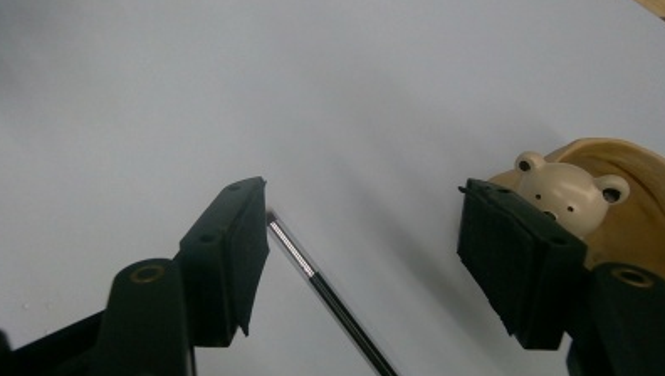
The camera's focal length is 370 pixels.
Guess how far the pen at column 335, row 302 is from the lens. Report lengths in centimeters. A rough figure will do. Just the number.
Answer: 21
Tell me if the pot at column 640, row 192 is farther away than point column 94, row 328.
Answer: Yes.
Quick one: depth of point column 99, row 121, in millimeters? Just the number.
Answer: 248
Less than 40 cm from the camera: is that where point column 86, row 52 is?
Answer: Yes.
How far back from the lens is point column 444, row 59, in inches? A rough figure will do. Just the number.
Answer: 10
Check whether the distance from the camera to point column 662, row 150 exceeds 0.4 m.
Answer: No.
